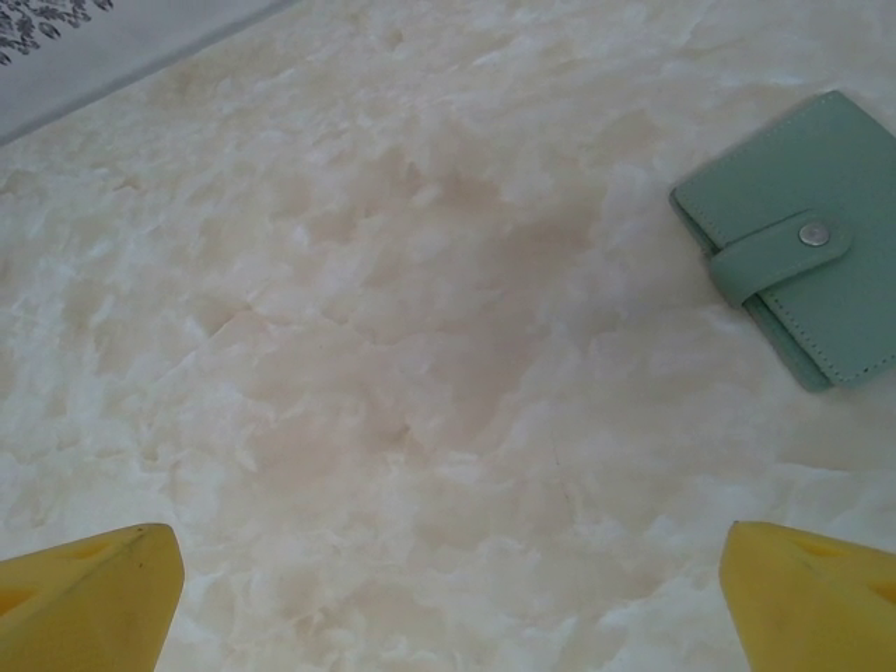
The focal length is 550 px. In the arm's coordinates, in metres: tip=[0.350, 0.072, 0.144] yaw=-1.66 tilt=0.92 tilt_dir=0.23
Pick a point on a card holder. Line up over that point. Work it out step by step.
Card holder: at (805, 238)
Spot straight below the gripper: (585, 565)
Error right in the picture ≈ 0.095 m
Error up in the picture ≈ 0.111 m
Picture right, in the arm's axes = (cos(yaw), sin(yaw)) = (cos(-1.66), sin(-1.66)) = (-0.089, -0.996)
Picture up, in the arm's axes = (-sin(yaw), cos(yaw)) = (0.996, -0.089)
Move = error right · picture right + error up · picture up = 0.095 · (-0.089, -0.996) + 0.111 · (0.996, -0.089) = (0.102, -0.104) m
Goal = tip + move = (0.350, 0.072) + (0.102, -0.104) = (0.452, -0.032) m
Distance to move = √(0.102² + (-0.104)²) = 0.146 m
Lined up already (within 0.02 m)? 0.146 ≥ 0.02, so no
